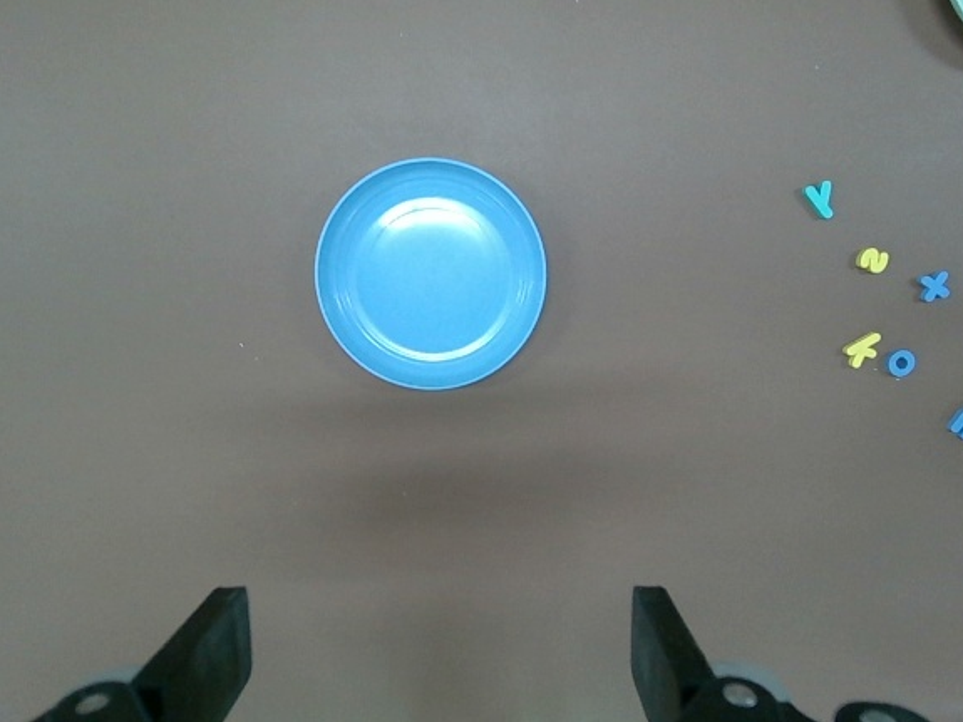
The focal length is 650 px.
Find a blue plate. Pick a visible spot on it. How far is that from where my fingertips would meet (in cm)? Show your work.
Where the fingertips would meet: at (443, 601), depth ≈ 16.4 cm
Blue plate: at (432, 273), depth ≈ 57.1 cm
Ahead = object depth - fingertip depth = 57.1 - 16.4 = 40.7 cm
Right of the fingertips ≈ -3.5 cm
Down from the fingertips ≈ -13.4 cm
Total distance = sqrt(ahead^2 + right^2 + down^2) = sqrt(40.7^2 + (-3.5)^2 + (-13.4)^2) = 43.0 cm
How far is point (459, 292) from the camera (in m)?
0.574
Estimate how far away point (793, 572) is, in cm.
63.6
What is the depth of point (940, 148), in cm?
57.0
